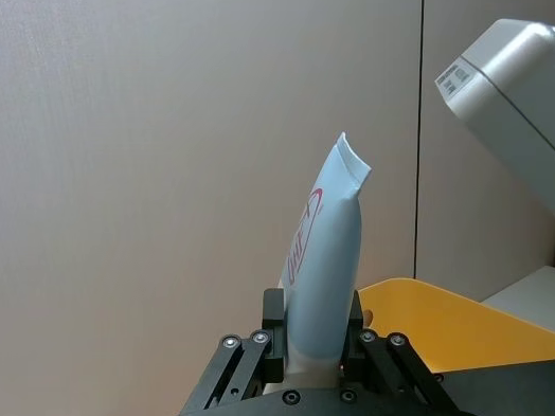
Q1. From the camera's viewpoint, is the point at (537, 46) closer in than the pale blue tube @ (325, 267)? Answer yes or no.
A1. Yes.

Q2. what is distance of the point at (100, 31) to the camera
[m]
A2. It's about 0.321 meters away.

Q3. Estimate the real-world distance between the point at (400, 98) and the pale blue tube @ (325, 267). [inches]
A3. Looks like 16.5 inches.

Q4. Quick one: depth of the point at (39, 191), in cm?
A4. The point at (39, 191) sits about 31.7 centimeters away.

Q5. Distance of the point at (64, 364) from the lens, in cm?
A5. 34.8 centimeters, roughly.

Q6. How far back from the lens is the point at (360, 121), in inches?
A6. The depth is 18.9 inches.

